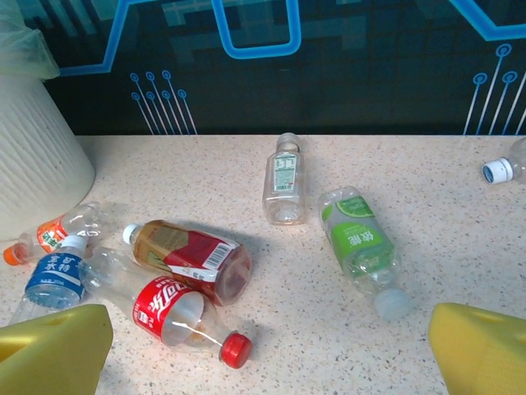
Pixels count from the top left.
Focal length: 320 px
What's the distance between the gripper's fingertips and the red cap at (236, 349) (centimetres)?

roughly 23.3cm

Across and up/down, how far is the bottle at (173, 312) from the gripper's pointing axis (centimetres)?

You'd move 9.4cm left and 17.1cm down.

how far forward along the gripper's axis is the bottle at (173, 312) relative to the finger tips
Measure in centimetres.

17.1cm forward.

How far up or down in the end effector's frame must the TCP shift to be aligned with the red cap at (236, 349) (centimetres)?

Move the gripper 18.5cm down.

